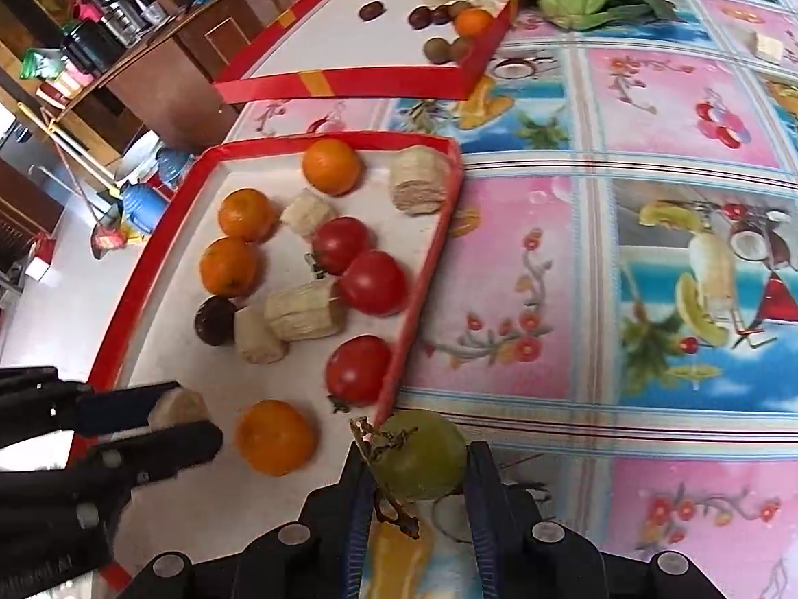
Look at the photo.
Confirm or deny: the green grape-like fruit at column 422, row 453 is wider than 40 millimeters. No.
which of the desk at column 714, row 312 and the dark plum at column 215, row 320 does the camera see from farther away The dark plum.
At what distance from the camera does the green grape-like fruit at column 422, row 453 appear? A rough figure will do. Roughly 0.10 meters.
